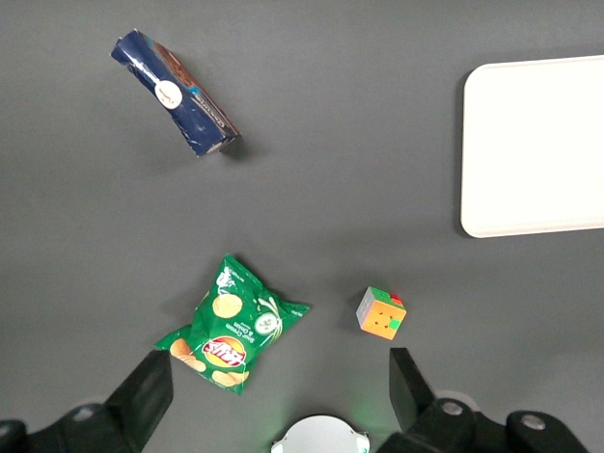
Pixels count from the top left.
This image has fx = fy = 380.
- please estimate depth for the chips bag at 233,326
[centimeters]
= 55.4
- the depth at the spot at 13,409 in centimeters?
= 65.3
- Estimate the distance from the camera to the spot at 463,383. [centimeters]
= 66.2
